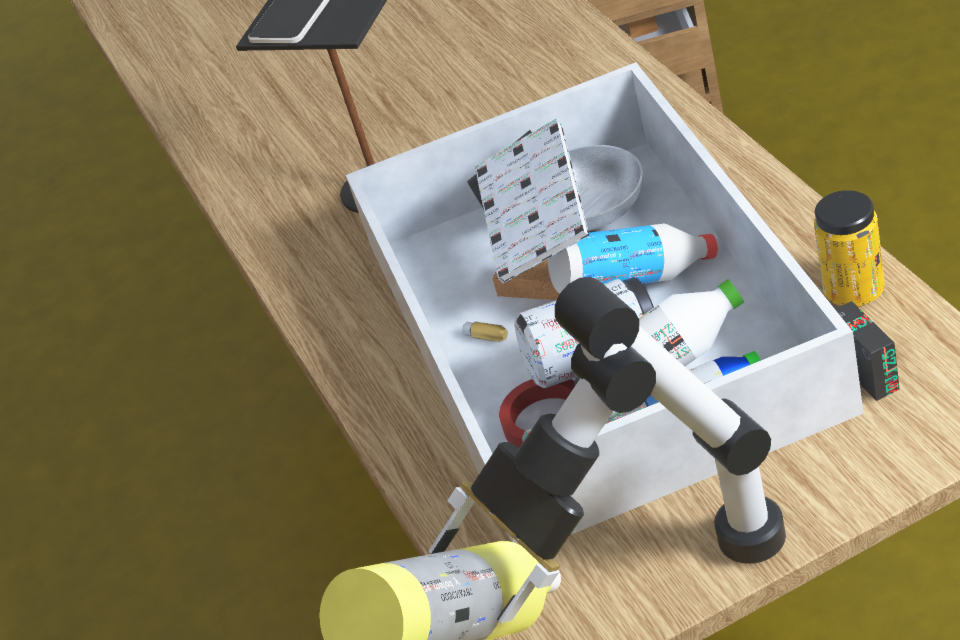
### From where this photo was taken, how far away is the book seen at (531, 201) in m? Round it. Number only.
2.1

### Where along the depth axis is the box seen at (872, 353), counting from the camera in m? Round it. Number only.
1.9

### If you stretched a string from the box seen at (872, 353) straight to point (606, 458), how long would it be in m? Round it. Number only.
0.3

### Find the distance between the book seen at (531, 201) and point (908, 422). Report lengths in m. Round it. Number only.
0.5

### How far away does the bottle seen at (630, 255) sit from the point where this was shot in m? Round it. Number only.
2.1

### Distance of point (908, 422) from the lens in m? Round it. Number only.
1.9

